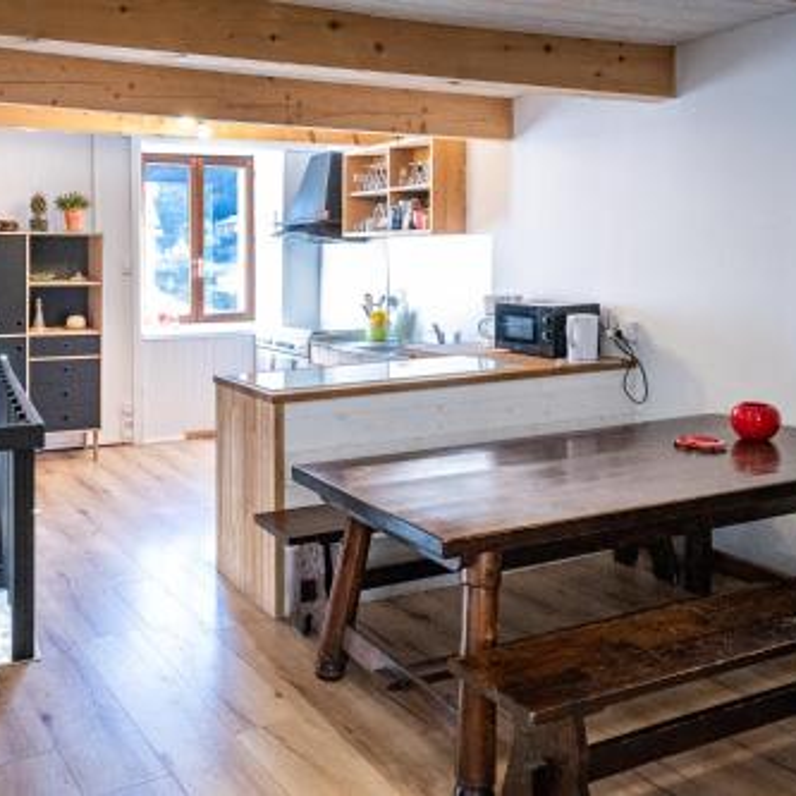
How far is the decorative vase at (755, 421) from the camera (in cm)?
363.1
